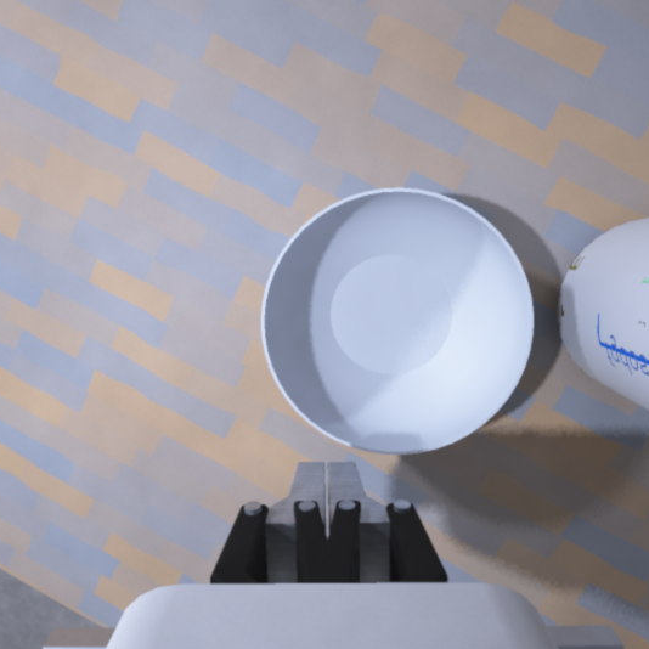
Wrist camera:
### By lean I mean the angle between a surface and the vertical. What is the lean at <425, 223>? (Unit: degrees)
41

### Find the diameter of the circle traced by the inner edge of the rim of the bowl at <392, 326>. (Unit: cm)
9.9

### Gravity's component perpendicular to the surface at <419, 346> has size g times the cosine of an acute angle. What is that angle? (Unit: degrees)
0

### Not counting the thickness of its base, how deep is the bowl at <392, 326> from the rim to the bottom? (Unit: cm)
3.6

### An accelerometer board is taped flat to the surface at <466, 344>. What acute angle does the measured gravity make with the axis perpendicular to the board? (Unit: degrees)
35

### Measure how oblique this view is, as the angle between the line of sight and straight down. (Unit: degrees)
10

